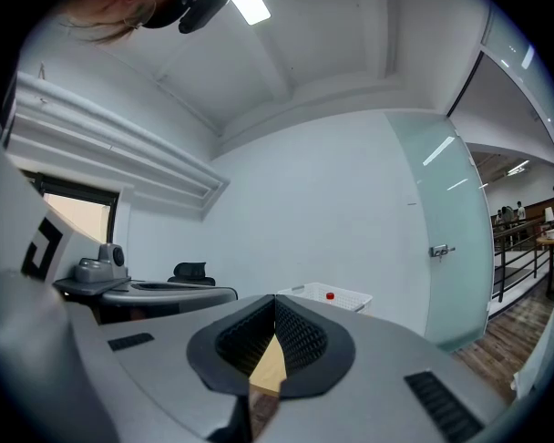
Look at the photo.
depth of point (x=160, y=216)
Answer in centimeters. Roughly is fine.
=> Roughly 124 cm.
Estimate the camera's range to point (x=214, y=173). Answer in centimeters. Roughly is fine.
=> Roughly 145 cm.
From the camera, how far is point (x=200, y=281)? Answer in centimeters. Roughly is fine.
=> Roughly 108 cm.
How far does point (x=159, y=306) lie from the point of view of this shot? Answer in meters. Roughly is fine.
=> Roughly 0.07 m.
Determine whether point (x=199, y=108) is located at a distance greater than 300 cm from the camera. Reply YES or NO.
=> NO.
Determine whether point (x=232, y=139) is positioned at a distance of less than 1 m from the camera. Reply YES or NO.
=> NO.
